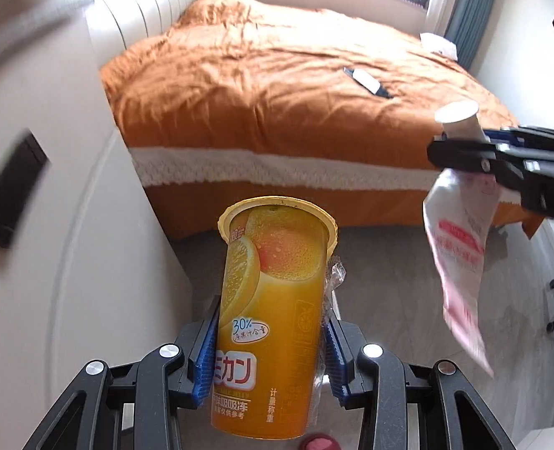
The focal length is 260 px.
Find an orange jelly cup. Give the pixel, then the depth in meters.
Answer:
(274,317), 0.081 meters

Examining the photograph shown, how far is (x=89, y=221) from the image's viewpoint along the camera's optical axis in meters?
0.191

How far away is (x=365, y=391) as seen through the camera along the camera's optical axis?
5.9cm

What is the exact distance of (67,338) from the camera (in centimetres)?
13.4

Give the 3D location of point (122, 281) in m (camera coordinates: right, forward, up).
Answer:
(-0.180, 0.254, -0.063)

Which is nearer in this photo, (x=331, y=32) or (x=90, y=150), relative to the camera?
(x=90, y=150)

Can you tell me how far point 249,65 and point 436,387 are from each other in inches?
27.72

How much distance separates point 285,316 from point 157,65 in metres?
0.738

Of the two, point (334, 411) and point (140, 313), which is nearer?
point (140, 313)

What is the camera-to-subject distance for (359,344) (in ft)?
0.261

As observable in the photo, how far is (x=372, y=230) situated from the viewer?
37.33 inches

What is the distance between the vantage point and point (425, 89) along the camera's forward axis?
2.208ft

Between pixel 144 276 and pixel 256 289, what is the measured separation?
0.308m

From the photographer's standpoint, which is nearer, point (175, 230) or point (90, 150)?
point (90, 150)

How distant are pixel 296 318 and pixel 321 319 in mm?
16

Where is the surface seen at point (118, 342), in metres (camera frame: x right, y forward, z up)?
(-0.175, 0.221, -0.127)

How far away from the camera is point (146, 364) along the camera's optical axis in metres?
0.062

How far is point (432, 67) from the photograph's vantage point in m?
0.930
